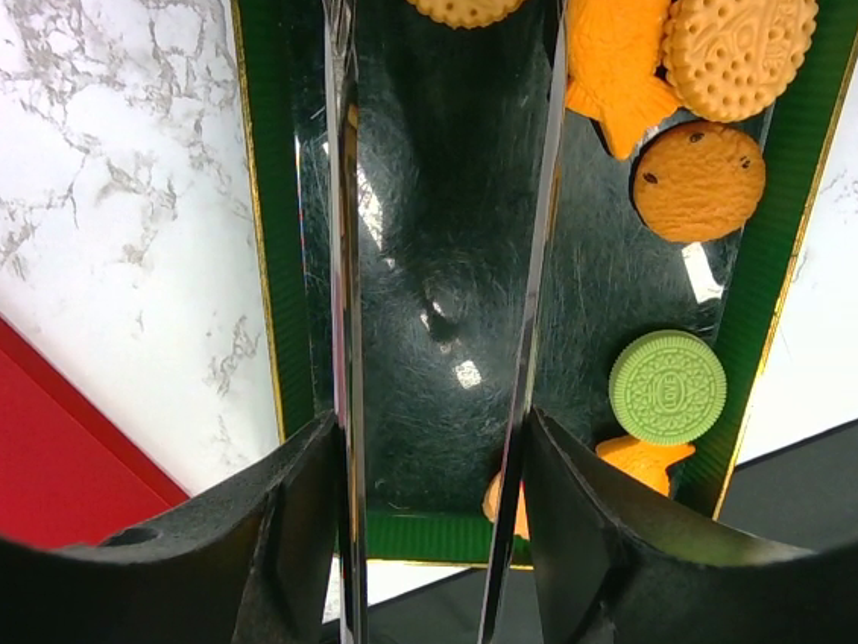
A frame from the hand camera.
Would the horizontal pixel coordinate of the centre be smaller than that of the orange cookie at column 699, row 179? yes
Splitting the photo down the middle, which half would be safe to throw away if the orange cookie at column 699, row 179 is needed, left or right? left
